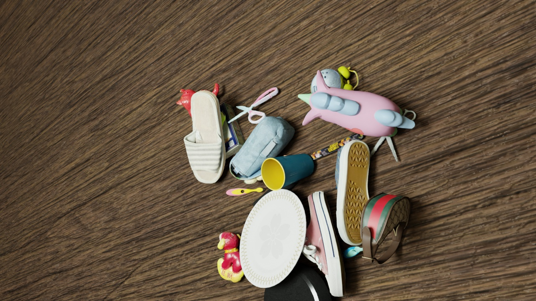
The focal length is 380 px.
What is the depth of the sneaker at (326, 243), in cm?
88.6
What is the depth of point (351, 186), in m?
0.836
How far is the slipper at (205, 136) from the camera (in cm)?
107.4
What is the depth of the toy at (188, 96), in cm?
115.8
